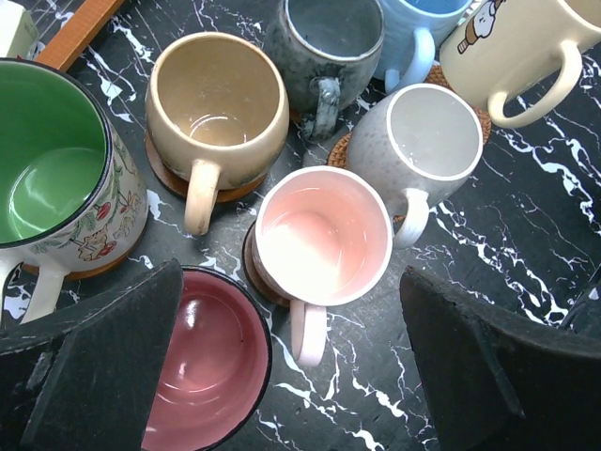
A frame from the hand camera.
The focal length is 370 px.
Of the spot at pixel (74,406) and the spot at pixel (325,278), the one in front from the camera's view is the spot at pixel (74,406).
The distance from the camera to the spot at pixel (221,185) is 0.257 m.
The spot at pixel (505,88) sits 0.294 m from the camera.
